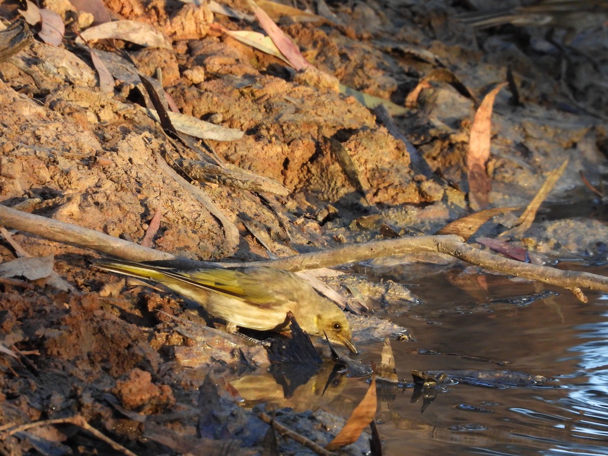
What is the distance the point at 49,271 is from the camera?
13.0 feet

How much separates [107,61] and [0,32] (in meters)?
1.19

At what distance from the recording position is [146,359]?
3.55 metres

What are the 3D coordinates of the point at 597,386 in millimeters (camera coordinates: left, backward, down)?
(-1602, -3896, 867)

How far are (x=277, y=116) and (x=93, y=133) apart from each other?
6.75 ft

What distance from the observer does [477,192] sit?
7.62 meters

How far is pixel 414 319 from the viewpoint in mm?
5000

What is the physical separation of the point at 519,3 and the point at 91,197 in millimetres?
8162

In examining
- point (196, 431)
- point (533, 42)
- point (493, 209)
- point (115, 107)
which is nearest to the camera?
point (196, 431)

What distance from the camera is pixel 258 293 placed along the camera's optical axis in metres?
4.32

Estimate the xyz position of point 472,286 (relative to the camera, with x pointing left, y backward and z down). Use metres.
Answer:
(-1.38, -5.85, 0.48)

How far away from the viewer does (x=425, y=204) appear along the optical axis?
23.7 ft

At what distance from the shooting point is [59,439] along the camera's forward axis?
2859mm

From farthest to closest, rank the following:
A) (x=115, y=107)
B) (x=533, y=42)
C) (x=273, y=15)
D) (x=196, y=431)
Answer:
(x=533, y=42) → (x=273, y=15) → (x=115, y=107) → (x=196, y=431)

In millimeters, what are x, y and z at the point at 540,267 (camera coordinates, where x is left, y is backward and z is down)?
(-1397, -4219, 232)

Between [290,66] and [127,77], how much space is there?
6.60ft

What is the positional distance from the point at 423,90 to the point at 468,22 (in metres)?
2.47

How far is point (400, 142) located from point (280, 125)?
1.34m

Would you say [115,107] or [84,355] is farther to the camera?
[115,107]

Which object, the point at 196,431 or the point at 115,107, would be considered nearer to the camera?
the point at 196,431

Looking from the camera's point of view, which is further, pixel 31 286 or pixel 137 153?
pixel 137 153

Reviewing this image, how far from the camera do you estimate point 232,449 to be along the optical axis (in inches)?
116

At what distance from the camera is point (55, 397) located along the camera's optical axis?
3080mm
